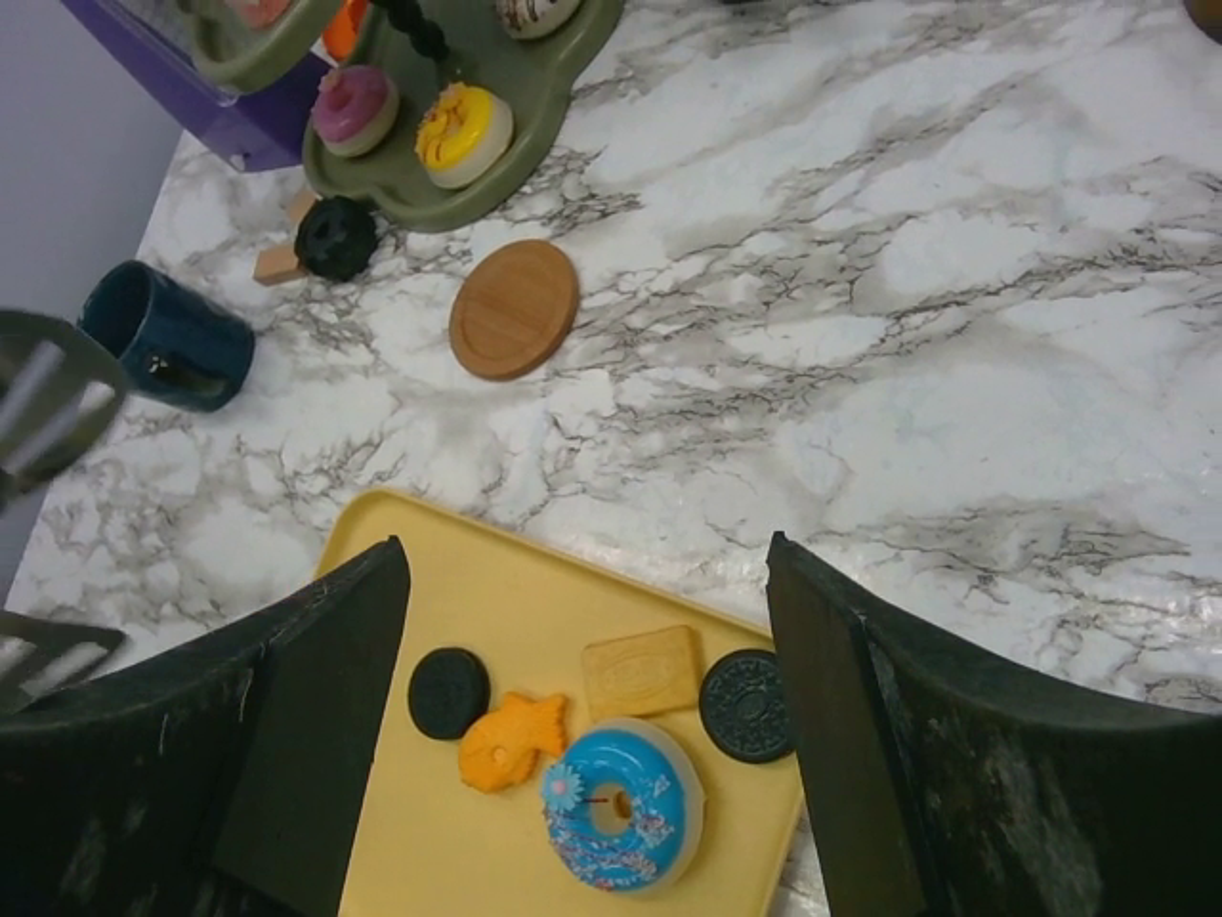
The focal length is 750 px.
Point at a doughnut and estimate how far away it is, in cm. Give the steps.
Location: (621, 793)
Opposite edges: (567, 752), (684, 868)
Apparent size = √((684 − 567)² + (868 − 752)²) = 165 px
Actual size ≈ 6.4 cm
Distance from the camera = focal length × actual size ÷ apparent size = 750 × 6.4 ÷ 165 = 29.1 cm
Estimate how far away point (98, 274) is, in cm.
71.7
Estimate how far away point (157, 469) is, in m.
0.586
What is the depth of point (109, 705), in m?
0.073
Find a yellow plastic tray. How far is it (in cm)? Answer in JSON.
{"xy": [443, 849], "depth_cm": 36.7}
